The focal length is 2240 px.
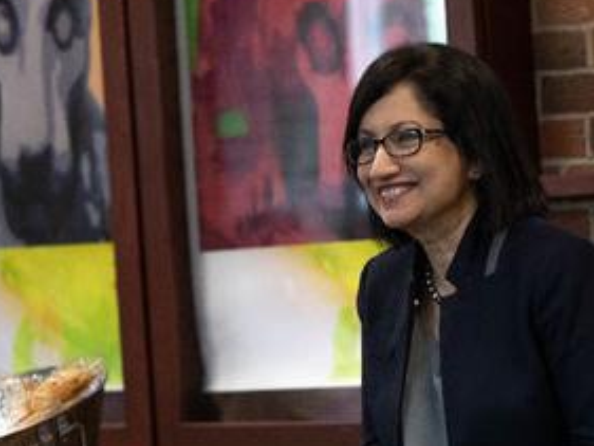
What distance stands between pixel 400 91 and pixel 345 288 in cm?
141

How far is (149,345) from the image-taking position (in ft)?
17.1

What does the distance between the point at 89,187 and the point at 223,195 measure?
0.37 m

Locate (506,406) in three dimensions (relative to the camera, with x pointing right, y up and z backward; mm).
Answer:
(319, -281, -3412)

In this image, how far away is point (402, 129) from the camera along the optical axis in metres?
3.59

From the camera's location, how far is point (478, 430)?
3443mm

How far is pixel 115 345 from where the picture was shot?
5.34 m

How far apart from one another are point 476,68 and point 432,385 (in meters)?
0.53

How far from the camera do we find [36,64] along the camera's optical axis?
5402 mm

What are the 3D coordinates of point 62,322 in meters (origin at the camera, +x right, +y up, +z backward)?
(-0.56, -0.24, -5.42)

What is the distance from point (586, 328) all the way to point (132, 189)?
6.66ft

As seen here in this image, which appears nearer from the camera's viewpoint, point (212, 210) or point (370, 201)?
point (370, 201)

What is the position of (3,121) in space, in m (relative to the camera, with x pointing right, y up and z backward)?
(-0.71, 0.24, -5.48)

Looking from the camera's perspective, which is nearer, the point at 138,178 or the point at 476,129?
the point at 476,129

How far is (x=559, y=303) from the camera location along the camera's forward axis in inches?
134

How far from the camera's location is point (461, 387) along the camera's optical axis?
3.46 m

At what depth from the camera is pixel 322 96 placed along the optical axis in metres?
5.00

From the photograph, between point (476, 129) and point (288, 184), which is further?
point (288, 184)

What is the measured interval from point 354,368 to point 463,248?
1.47 meters

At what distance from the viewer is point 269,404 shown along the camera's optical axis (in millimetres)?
5105

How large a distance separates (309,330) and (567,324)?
1.73 meters
